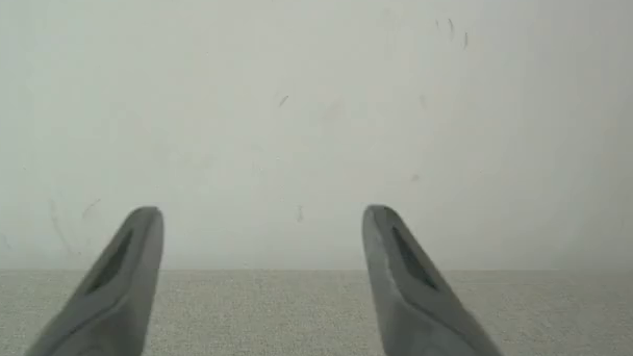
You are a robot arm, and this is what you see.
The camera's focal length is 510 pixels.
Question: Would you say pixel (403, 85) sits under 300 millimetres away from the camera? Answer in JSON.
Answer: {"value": false}

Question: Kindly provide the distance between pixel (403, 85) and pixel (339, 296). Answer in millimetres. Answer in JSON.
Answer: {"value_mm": 243}

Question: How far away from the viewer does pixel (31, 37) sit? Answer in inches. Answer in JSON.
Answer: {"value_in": 17.7}

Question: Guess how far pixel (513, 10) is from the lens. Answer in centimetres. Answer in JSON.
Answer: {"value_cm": 50.7}

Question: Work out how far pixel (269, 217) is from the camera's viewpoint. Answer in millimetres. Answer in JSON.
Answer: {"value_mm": 568}

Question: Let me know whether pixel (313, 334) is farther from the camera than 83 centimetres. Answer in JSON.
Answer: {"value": false}

